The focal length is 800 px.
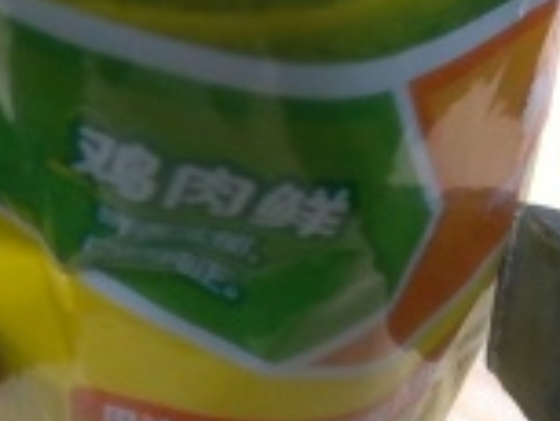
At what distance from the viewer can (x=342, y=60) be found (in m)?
0.048

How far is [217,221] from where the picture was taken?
2.16 inches

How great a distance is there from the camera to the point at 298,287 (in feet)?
0.195

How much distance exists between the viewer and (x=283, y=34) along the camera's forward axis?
0.046m

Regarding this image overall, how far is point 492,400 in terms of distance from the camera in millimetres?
197

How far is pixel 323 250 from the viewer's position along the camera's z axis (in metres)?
0.058

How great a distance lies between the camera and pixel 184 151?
0.051 meters

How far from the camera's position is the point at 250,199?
2.12 inches

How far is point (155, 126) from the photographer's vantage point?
50 millimetres
